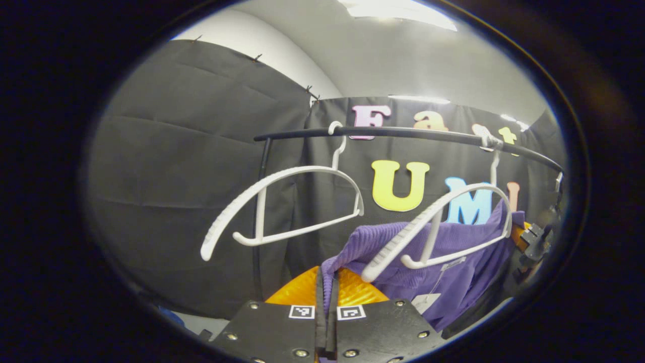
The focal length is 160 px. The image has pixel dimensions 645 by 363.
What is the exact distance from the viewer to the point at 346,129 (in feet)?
0.88

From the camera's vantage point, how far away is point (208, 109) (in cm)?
61.9

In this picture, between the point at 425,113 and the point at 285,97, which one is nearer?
the point at 425,113

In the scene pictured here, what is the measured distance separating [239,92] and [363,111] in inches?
35.38

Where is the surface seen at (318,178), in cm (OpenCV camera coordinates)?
(-2.4, -4.1, 102.9)

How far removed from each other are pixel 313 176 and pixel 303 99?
844 mm

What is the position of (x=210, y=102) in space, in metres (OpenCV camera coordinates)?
(-0.624, -0.516, 0.619)

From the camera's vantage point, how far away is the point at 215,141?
68.4 centimetres

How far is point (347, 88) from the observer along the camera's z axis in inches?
95.08

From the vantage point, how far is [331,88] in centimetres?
210.0

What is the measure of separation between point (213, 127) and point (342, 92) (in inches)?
102.96

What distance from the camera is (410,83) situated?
1.82 metres

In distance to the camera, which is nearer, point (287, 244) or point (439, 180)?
point (439, 180)

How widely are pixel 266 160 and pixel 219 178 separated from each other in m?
0.51

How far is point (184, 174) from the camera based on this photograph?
55.0 centimetres

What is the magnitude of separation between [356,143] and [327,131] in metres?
0.81

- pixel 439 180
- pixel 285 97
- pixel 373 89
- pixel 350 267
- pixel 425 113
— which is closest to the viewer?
pixel 350 267

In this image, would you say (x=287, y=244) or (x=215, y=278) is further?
(x=287, y=244)

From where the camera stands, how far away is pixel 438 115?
790 mm

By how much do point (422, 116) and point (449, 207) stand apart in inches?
27.90

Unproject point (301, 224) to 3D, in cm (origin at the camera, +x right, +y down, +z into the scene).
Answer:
(-14.2, 30.7, 103.0)

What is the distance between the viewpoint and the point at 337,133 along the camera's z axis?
275 mm

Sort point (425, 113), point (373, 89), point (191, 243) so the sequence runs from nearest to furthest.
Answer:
1. point (191, 243)
2. point (425, 113)
3. point (373, 89)
